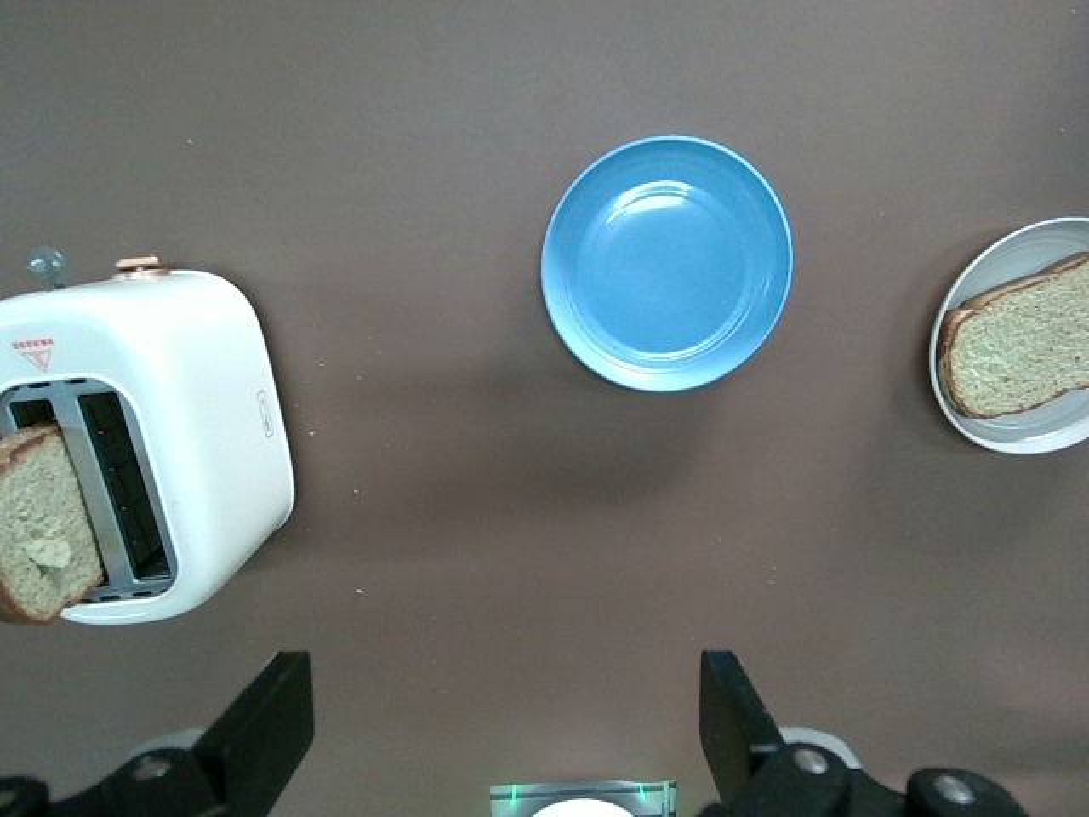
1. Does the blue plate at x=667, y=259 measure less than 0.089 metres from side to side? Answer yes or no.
no
